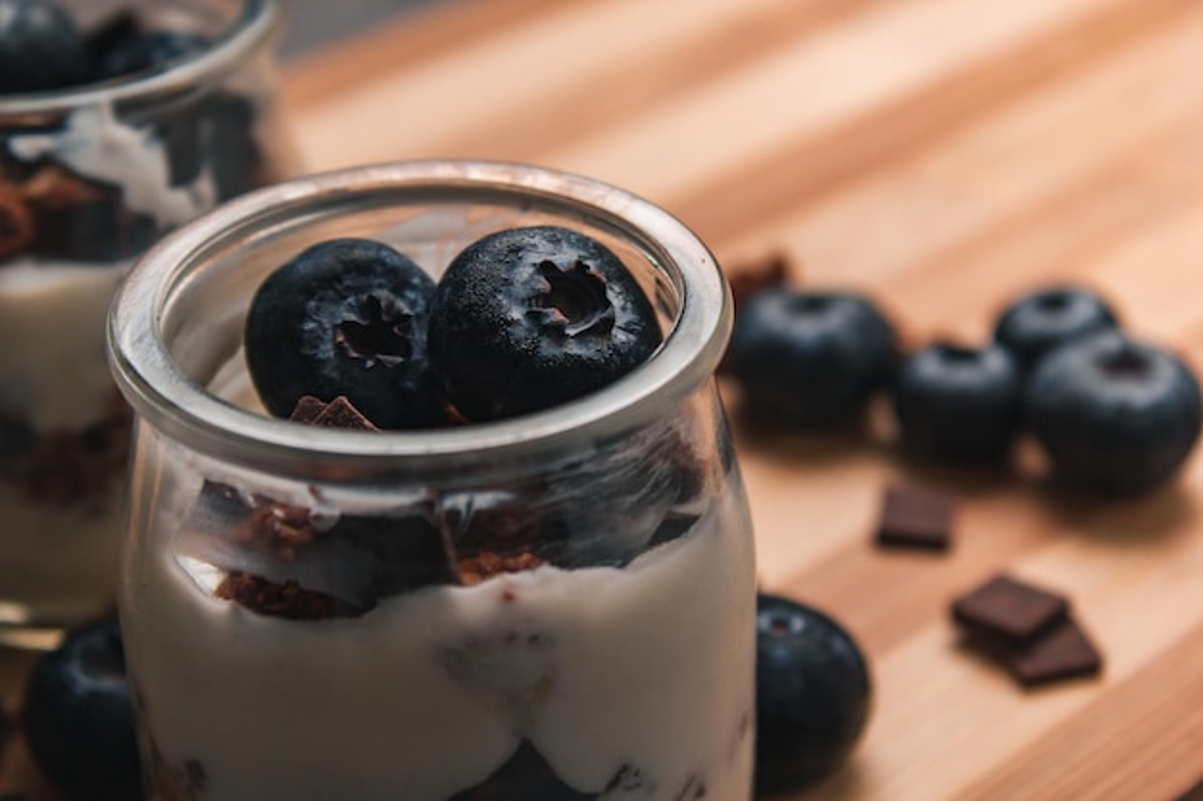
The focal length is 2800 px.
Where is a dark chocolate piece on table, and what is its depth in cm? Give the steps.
Pixel: (1009, 609)
Endpoints: (954, 607), (1067, 609)
Size in pixels = sqrt((1067 - 954)^2 + (609 - 607)^2) = 113 px
Actual size ≈ 1.3 cm
Depth = focal length * actual size / size in pixels = 2800 * 1.3 / 113 = 32.2 cm
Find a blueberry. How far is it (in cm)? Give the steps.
Pixel: (537, 321)
Endpoints: (431, 348), (644, 296)
Size in pixels = sqrt((644 - 431)^2 + (348 - 296)^2) = 219 px
Actual size ≈ 1.9 cm
Depth = focal length * actual size / size in pixels = 2800 * 1.9 / 219 = 24.3 cm
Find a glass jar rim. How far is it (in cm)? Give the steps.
Pixel: (408, 448)
Endpoints: (108, 350), (731, 310)
Size in pixels = sqrt((731 - 108)^2 + (350 - 310)^2) = 624 px
Actual size ≈ 5.3 cm
Depth = focal length * actual size / size in pixels = 2800 * 5.3 / 624 = 23.8 cm
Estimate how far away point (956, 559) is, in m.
0.331
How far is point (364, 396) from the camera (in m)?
0.249
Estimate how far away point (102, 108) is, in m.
0.297
